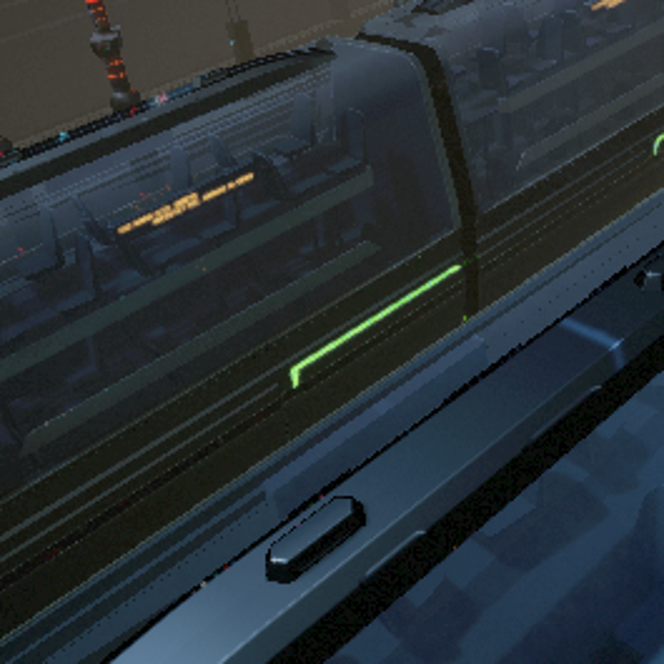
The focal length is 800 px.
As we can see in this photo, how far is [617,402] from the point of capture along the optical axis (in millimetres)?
4476

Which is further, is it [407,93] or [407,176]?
[407,176]

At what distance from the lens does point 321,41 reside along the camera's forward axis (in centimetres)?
2779

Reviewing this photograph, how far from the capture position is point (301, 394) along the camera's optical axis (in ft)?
37.0

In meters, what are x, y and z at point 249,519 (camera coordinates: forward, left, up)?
(12.39, 1.24, -2.69)

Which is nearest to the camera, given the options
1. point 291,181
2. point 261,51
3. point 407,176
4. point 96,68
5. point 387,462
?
point 387,462

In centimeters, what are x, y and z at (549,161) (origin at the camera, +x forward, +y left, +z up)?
(1383, -382, 306)

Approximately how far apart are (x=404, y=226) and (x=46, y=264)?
5576mm

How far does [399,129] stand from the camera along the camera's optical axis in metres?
11.6

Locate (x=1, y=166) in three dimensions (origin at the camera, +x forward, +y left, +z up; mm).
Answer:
(8636, 3657, 1870)

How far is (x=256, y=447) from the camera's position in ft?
36.6

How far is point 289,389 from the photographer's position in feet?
36.3

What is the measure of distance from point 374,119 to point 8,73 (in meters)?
16.6

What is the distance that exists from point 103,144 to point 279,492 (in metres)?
5.57

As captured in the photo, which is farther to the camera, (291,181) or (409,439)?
(291,181)

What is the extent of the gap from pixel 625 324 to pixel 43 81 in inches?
944

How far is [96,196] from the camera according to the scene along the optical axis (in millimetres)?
20150

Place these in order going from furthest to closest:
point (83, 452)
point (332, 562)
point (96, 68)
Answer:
point (96, 68) → point (83, 452) → point (332, 562)

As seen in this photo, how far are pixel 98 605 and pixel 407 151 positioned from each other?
777 cm

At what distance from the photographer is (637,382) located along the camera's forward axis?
4546 mm

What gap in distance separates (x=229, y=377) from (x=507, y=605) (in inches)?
209

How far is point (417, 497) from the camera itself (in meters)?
3.89

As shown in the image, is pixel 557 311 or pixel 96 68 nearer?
pixel 557 311
